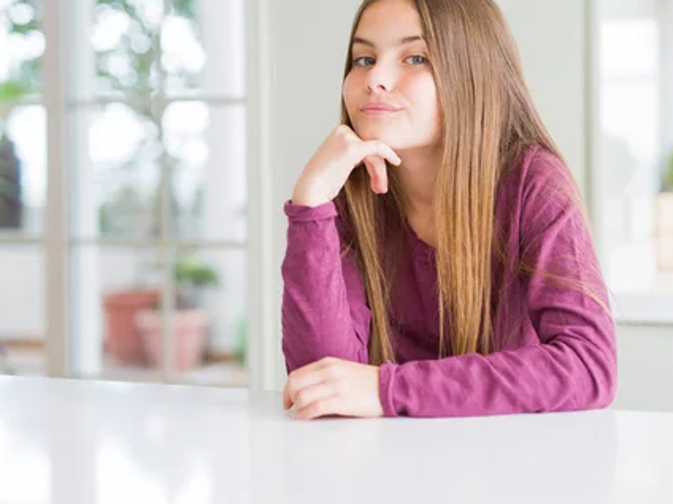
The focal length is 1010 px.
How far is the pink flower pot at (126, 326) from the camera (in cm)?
482.8
